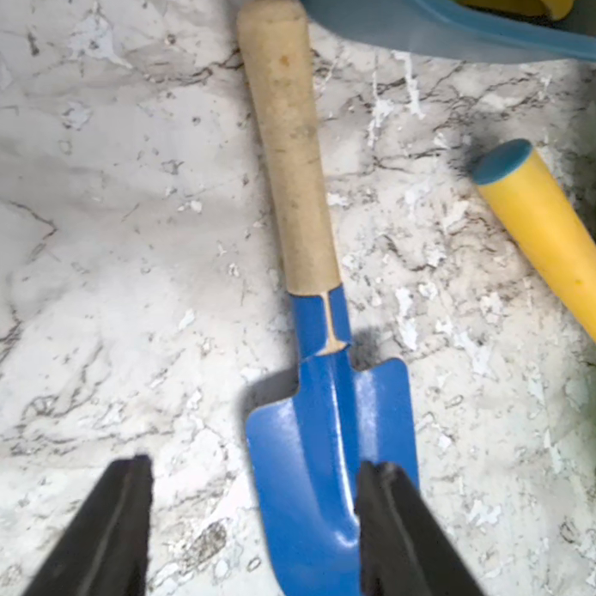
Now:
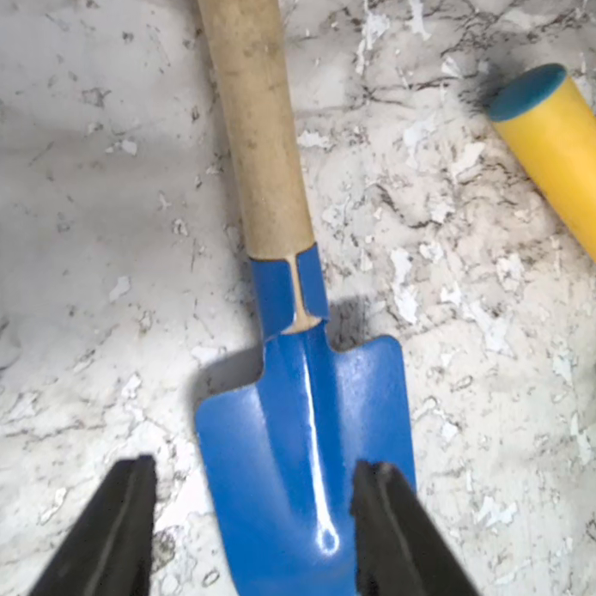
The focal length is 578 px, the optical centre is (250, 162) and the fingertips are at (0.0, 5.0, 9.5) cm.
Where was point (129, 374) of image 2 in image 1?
[193, 389]
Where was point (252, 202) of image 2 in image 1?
[293, 250]
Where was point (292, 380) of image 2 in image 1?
[322, 394]
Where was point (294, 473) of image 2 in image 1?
[322, 474]
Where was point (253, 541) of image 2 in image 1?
[290, 532]
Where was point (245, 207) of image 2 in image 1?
[288, 254]
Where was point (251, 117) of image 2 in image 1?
[294, 184]
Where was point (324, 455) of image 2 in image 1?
[347, 459]
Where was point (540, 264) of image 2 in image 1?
[515, 301]
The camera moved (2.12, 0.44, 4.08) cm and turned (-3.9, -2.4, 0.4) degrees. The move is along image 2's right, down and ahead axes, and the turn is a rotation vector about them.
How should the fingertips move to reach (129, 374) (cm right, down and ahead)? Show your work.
In image 1: (193, 389)
Lens distortion: small
With the camera's turn undone = (193, 389) rotated by (3.9, 2.4, -0.4) degrees = (220, 344)
Disparity in x = 220 - 129 = 91 px
Pixels from centre = 220 - 250 = -30 px
Depth = (focal length * move right - pixels from centre * move ahead) / disparity = (578 * 2.12 - (-30) * 4.08) / 91 = (1225.36 - (-122.4)) / 91 = 1347.76 / 91 = 14.8 cm
Right of the camera ~ -3.1 cm
Down from the camera ~ 5.1 cm
From the fingertips = (right, down, depth) - fingertips = (-3.1, 5.1, 14.8) - (0.0, 5.0, 9.5) = (-3.1, 0.1, 5.3) cm
Between the fingers? no
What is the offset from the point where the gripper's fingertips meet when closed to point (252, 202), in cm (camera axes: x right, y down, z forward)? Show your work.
In image 1: (293, 250)
Lens distortion: small
With the camera's turn undone = (293, 250) rotated by (3.9, 2.4, -0.4) degrees = (317, 210)
Disparity in x = 317 - 252 = 65 px
Pixels from centre = 317 - 250 = 67 px
Depth = (focal length * move right - pixels from centre * move ahead) / disparity = (578 * 2.12 - 67 * 4.08) / 65 = (1225.36 - 273.36) / 65 = 952 / 65 = 14.6 cm
Right of the camera = (x - centre x) * depth / focal length = (252 - 250) * 14.6 / 578 = 0.1 cm
Down from the camera = (y - centre y) * depth / focal length = (202 - 162) * 14.6 / 578 = 1.0 cm
From the fingertips = (right, down, depth) - fingertips = (0.1, 1.0, 14.6) - (0.0, 5.0, 9.5) = (0.1, -4.0, 5.1) cm
Between the fingers? no
